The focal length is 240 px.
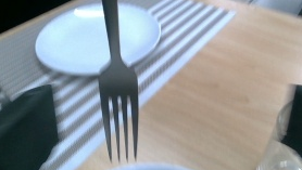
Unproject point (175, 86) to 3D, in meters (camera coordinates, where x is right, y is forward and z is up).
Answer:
(0.033, 0.315, -0.001)

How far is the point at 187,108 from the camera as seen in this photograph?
0.287 meters

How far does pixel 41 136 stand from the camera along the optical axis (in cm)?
7.5

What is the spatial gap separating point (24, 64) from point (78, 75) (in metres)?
0.096

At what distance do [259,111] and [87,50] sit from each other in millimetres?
263

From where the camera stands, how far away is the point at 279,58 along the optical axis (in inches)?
13.56

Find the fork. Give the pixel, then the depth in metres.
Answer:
(118, 82), 0.142 metres

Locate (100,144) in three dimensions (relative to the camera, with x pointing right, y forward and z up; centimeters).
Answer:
(-5.5, 25.7, -6.4)

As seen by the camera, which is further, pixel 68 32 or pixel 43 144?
pixel 68 32

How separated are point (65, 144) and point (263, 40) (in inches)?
13.01

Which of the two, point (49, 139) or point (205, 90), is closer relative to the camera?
point (49, 139)

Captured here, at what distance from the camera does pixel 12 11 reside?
3.451ft

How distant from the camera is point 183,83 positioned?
317 mm

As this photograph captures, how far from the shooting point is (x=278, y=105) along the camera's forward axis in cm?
28.4

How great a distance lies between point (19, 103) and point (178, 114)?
225mm

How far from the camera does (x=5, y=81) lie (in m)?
0.336

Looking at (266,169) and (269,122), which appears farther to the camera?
(269,122)

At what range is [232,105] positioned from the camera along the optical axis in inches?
11.33
